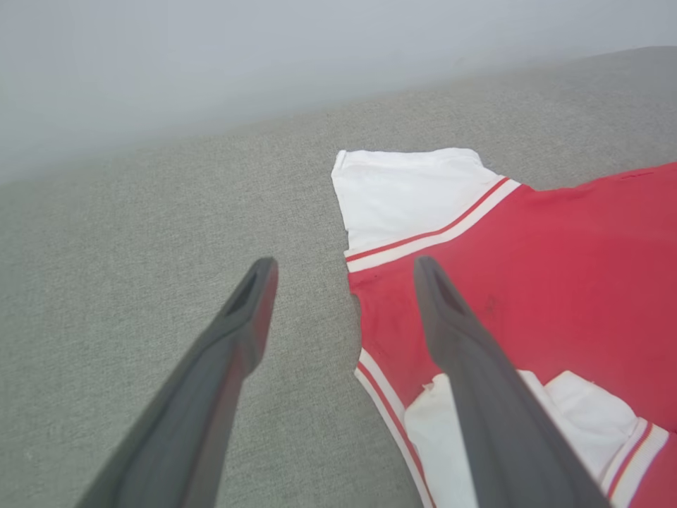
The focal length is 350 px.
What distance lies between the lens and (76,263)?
28.9cm

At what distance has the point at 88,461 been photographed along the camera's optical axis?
0.213 m

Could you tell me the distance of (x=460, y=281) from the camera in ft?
0.827

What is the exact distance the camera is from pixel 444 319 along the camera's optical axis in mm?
78

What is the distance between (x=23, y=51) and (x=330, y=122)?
1.244ft

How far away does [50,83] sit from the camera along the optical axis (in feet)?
1.429

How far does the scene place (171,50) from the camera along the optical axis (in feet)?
1.457

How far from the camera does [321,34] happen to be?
478 millimetres

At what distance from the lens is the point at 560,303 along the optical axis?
242 mm

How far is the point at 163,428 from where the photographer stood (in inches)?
2.41

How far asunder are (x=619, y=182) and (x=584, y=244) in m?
0.090

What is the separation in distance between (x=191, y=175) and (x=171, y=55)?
22.8 centimetres

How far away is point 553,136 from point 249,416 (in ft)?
1.230

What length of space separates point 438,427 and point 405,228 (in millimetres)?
146

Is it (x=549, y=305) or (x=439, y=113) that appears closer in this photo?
(x=549, y=305)

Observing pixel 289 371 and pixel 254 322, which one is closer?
pixel 254 322

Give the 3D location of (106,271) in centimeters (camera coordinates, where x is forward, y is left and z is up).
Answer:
(28.1, 18.4, -1.4)

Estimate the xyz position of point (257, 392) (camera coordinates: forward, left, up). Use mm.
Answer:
(225, 51, -89)

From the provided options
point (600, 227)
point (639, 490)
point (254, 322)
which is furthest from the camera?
point (600, 227)

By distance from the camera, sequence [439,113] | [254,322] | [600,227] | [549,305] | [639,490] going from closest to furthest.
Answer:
[254,322] → [639,490] → [549,305] → [600,227] → [439,113]

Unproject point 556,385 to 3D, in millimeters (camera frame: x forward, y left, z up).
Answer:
(213, -141, -85)

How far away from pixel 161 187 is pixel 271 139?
0.117 meters

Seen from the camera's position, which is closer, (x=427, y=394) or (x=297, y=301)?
(x=427, y=394)
